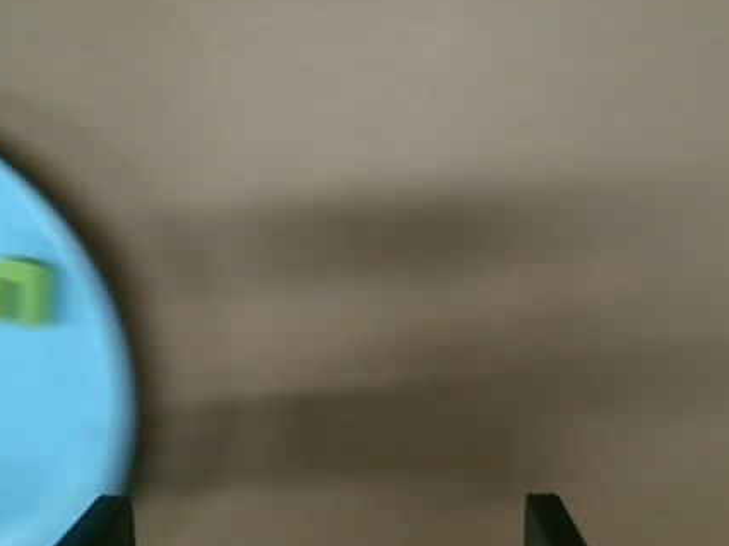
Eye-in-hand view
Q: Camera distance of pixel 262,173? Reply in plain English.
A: The z-distance from the camera to pixel 262,173 is 0.226 meters.
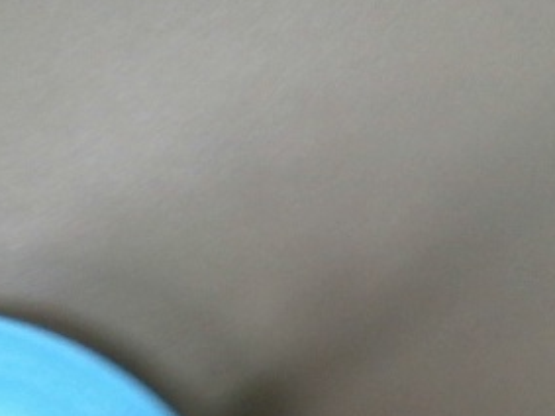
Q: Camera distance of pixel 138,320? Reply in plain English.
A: The z-distance from the camera to pixel 138,320 is 0.231 meters.
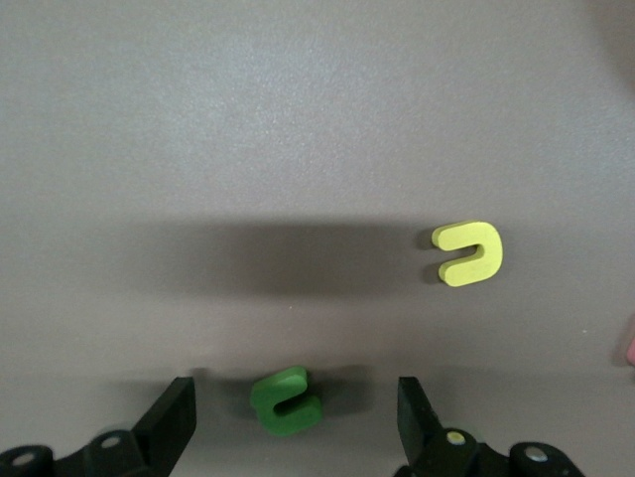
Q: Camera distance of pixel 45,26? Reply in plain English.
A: The z-distance from the camera to pixel 45,26 is 0.134 meters.
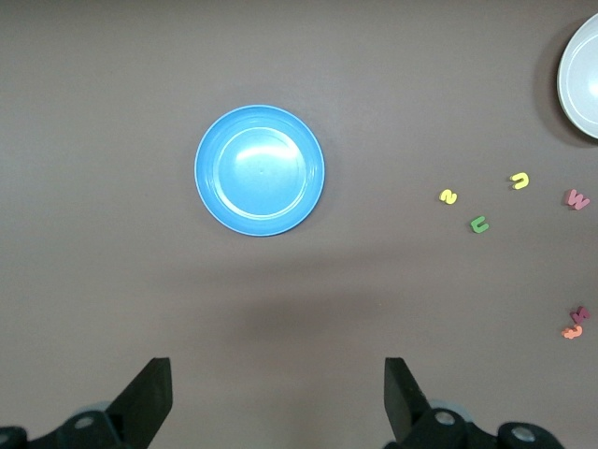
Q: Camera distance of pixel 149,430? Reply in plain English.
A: The z-distance from the camera to pixel 149,430 is 0.129 meters.
